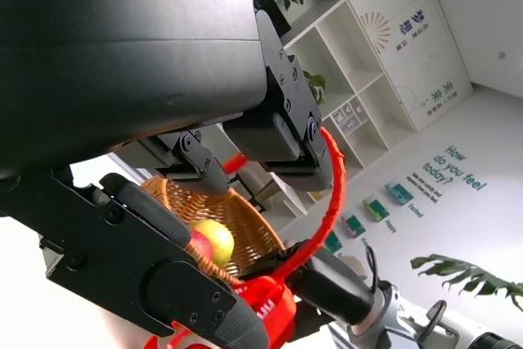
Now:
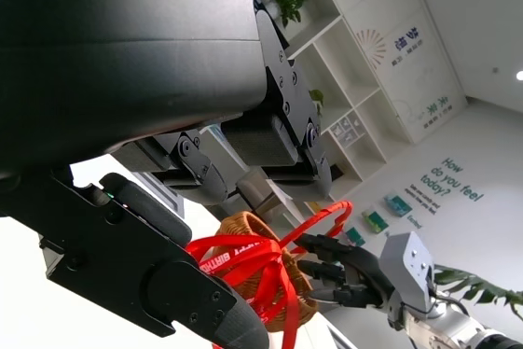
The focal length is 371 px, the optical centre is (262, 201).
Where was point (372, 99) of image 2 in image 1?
[375, 85]
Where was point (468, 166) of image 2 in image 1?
[471, 154]
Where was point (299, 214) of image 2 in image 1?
[299, 201]
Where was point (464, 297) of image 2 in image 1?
[465, 288]
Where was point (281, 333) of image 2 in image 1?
hidden
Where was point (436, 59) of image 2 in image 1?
[442, 44]
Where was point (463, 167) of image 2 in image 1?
[467, 155]
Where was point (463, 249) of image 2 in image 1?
[464, 239]
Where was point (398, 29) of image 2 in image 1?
[403, 12]
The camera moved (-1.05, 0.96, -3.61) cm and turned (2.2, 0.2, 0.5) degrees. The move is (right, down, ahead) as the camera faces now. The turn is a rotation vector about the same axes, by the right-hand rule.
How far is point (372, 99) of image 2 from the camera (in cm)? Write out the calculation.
In image 1: (375, 85)
Lens distortion: small
Corrected for the turn = (375, 85) rotated by (-2.2, -0.2, -0.5) degrees = (371, 100)
Parallax in x = 371 - 372 = -1 px, too small to triangulate
Depth by eye: about 397.7 cm
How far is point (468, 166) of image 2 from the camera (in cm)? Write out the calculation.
In image 1: (471, 154)
Lens distortion: small
Corrected for the turn = (471, 154) rotated by (-2.2, -0.2, -0.5) degrees = (468, 167)
Parallax in y = 167 - 166 = 1 px, too small to triangulate
Depth by eye: about 341.8 cm
